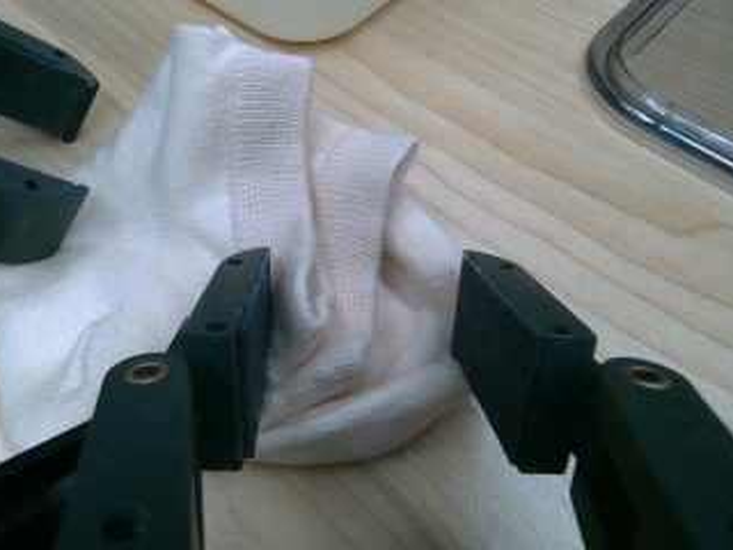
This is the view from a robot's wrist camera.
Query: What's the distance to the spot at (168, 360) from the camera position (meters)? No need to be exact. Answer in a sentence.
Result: In camera coordinates, the spot at (168, 360) has a depth of 0.06 m.
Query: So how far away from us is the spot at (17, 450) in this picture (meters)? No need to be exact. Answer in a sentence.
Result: Along the camera's viewing axis, the spot at (17, 450) is 0.09 m out.
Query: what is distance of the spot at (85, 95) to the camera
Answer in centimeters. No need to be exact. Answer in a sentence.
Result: In this image, the depth of the spot at (85, 95) is roughly 13 cm.
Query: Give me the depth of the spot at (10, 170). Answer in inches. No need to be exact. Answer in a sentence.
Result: The estimated depth of the spot at (10, 170) from the camera is 4 in.
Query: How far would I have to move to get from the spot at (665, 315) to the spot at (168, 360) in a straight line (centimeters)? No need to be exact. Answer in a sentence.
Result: A string stretched from the spot at (665, 315) to the spot at (168, 360) would measure 11 cm.
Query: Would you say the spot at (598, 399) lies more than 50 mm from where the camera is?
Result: yes
